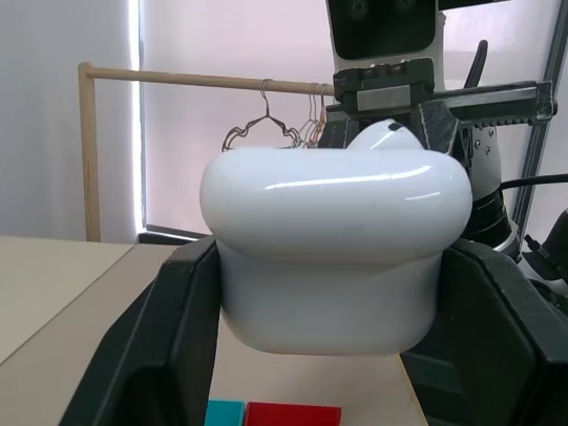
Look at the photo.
Input: What depth would a depth sensor at the camera report for point [542, 380], in cm?
Output: 6.0 centimetres
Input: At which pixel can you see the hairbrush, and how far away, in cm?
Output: I can't spot any hairbrush.
Input: distance from camera to the white case @ [337, 249], in cm?
Output: 8.0 centimetres
